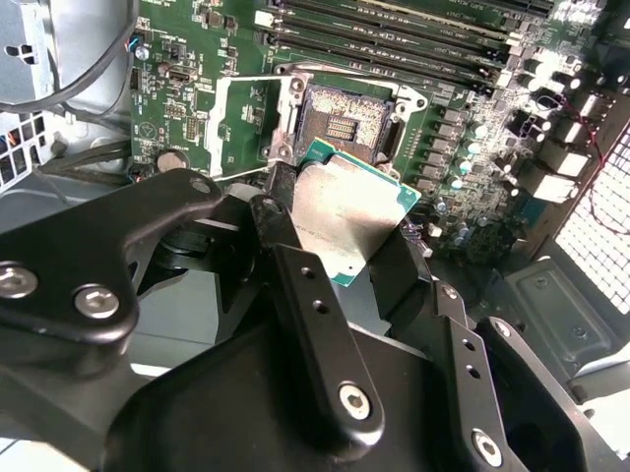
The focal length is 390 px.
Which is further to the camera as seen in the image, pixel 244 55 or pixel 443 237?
pixel 443 237

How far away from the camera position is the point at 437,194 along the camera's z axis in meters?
0.30

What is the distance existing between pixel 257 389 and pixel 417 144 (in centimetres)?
24.2

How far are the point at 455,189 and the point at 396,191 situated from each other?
172mm

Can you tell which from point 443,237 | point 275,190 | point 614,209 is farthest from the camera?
point 443,237

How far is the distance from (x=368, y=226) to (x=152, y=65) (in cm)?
19.2

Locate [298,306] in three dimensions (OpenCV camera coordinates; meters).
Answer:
(-0.003, 0.014, 0.077)

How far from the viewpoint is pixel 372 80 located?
250 millimetres

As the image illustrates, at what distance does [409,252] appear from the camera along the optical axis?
133mm

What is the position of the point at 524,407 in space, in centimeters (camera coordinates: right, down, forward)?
(5.2, 4.3, 9.6)

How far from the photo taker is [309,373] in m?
0.07

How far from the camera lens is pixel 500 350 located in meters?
0.10

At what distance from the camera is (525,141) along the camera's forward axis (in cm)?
27.4

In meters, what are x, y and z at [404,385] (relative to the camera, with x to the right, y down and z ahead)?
(0.019, 0.032, 0.081)

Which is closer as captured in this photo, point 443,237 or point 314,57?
point 314,57

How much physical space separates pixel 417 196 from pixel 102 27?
0.756ft

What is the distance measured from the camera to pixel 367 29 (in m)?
0.23

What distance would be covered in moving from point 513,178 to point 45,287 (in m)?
0.30

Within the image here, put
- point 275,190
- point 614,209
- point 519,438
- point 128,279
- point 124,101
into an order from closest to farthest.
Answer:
1. point 128,279
2. point 519,438
3. point 275,190
4. point 614,209
5. point 124,101

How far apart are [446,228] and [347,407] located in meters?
0.27

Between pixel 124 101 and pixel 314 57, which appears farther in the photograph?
pixel 124 101

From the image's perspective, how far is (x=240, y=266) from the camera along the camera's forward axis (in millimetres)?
111

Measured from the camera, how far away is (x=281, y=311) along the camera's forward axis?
0.266ft
